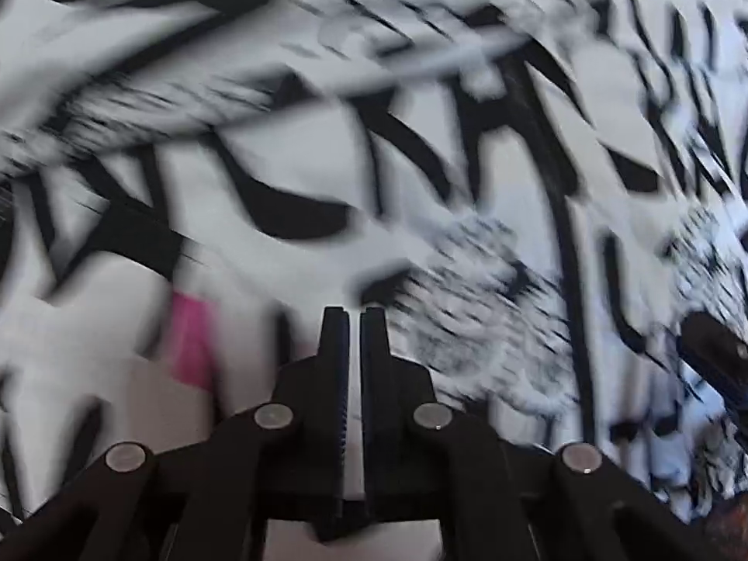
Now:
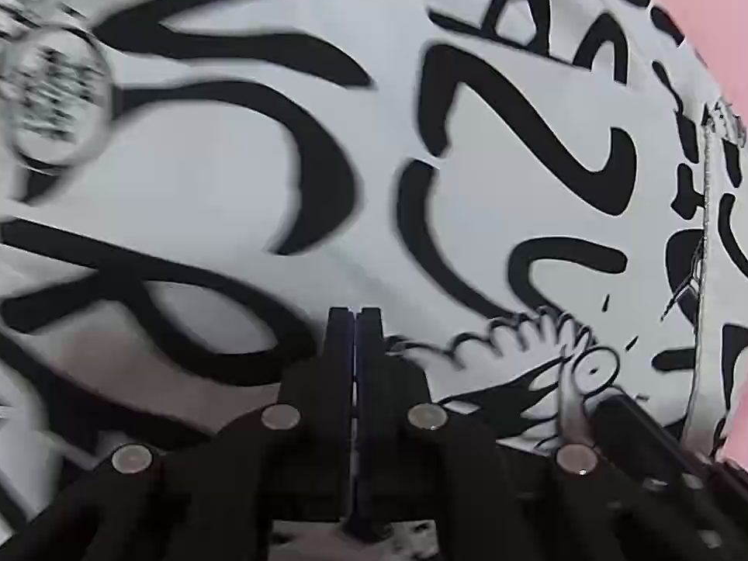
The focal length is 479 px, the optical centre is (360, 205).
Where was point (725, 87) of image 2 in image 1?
out of view
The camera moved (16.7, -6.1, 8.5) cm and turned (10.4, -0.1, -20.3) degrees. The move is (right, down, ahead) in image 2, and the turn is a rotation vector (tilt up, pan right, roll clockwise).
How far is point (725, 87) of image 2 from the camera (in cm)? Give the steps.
Same point in image 1: out of view, so can't triangulate
Depth ≈ 28.2 cm
